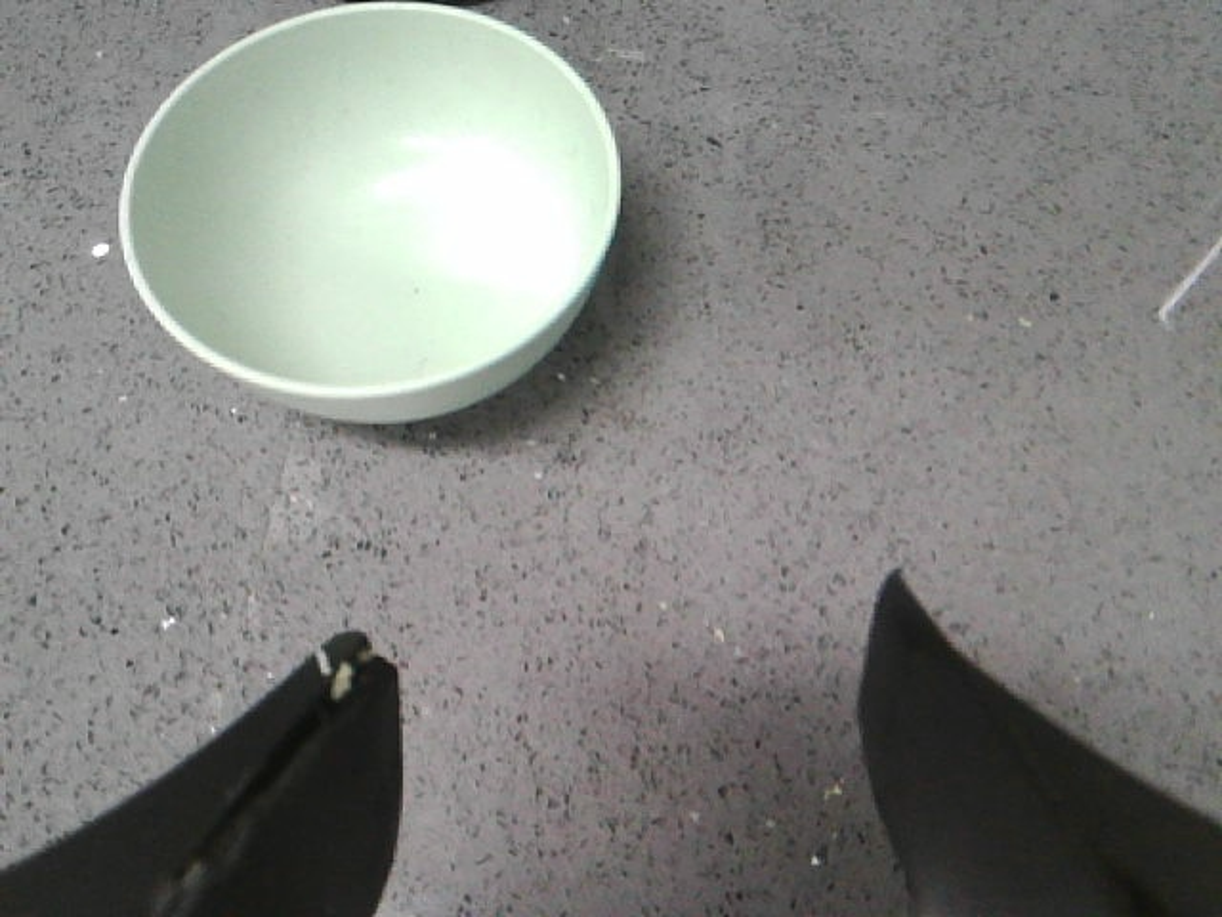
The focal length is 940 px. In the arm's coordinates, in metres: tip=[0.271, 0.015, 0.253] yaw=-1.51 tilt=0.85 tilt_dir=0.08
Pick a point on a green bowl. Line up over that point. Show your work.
Green bowl: pixel (371, 201)
Where the gripper would land: (644, 819)
Gap right in the picture ≈ -0.085 m
Gap up in the picture ≈ 0.193 m
Picture right, in the arm's axes = (cos(yaw), sin(yaw)) = (cos(-1.51), sin(-1.51)) = (0.061, -0.998)
Picture up, in the arm's axes = (-sin(yaw), cos(yaw)) = (0.998, 0.061)
Move = gap right × picture right + gap up × picture up = -0.085 × (0.061, -0.998) + 0.193 × (0.998, 0.061) = (0.187, 0.097) m
New position = tip + move = (0.271, 0.015) + (0.187, 0.097) = (0.458, 0.112) m
Length of the move = √(0.187² + 0.097²) = 0.211 m
Already lined up (within 0.02 m)? 0.211 ≥ 0.02, so no
